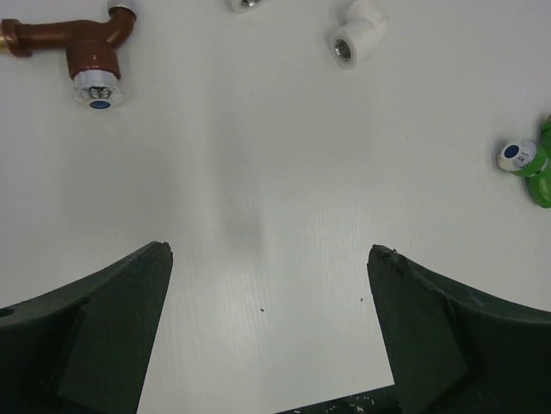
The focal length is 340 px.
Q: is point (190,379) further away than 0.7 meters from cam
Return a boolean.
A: false
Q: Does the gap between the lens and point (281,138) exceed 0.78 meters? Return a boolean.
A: false
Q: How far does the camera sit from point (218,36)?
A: 0.308 meters
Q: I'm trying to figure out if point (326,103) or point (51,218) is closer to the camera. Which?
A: point (51,218)
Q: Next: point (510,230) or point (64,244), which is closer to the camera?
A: point (64,244)
